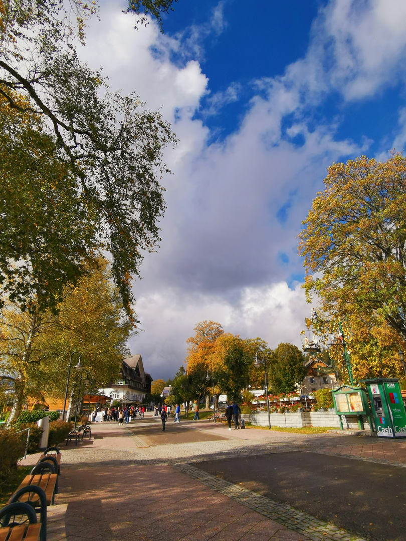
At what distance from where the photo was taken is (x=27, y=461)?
10992 mm

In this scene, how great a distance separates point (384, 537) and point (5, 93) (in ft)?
34.7

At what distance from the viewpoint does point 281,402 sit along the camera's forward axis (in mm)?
23859

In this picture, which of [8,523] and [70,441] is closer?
[8,523]

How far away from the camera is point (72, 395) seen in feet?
94.8

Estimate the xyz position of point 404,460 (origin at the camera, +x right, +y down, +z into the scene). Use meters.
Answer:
(5.16, 4.88, 8.49)

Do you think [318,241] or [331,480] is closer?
[331,480]

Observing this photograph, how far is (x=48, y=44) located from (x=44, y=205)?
4.33 metres

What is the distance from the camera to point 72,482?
25.0ft

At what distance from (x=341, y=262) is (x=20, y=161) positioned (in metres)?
16.0

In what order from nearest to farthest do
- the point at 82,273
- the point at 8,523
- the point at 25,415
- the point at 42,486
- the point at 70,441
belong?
the point at 8,523 < the point at 42,486 < the point at 82,273 < the point at 25,415 < the point at 70,441

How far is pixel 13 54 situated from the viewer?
8.28 metres

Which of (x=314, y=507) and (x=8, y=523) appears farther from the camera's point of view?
(x=314, y=507)

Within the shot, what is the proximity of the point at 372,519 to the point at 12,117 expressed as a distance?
10467 millimetres

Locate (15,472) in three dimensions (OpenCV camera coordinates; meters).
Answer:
(-4.03, 4.34, 7.12)

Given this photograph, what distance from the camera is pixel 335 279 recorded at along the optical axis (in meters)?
17.5

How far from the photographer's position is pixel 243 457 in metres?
10.5

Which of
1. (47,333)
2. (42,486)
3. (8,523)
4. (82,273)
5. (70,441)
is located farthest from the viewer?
(47,333)

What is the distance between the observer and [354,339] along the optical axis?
1830 cm

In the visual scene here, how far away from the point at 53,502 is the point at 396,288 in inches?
585

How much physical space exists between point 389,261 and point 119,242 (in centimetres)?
1247

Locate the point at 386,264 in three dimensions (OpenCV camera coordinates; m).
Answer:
(8.40, -0.29, 15.14)

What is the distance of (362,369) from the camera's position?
22297mm
